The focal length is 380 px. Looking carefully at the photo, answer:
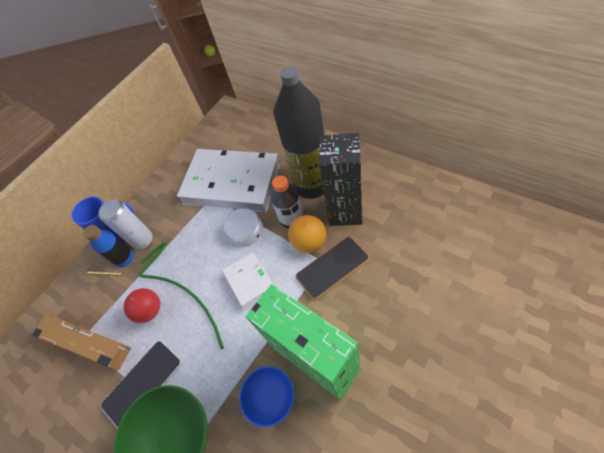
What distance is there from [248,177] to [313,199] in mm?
163

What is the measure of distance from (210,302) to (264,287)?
12.4 cm

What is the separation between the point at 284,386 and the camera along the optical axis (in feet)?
2.233

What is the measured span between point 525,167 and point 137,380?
2.911 ft

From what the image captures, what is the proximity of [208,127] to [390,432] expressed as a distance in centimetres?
84.6

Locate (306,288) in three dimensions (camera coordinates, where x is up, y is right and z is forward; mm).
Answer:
(-123, 8, 765)

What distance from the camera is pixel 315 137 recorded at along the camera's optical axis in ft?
2.389

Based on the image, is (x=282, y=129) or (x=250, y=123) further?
(x=250, y=123)

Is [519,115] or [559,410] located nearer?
[559,410]

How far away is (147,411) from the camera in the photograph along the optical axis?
673 mm

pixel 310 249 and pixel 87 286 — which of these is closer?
pixel 310 249

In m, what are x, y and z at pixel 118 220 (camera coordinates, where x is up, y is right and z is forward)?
(0.012, -0.373, 0.782)

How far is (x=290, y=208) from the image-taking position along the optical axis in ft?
2.572

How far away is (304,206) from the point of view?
2.876 feet

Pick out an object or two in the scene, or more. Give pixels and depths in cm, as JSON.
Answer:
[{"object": "phone", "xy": [331, 267], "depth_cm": 77.9}, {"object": "can", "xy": [242, 227], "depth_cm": 82.8}, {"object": "box", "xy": [82, 342], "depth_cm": 74.5}]

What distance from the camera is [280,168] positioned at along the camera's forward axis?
94.4 centimetres

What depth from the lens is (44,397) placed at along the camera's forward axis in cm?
74.2

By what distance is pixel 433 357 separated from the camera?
67.5 cm
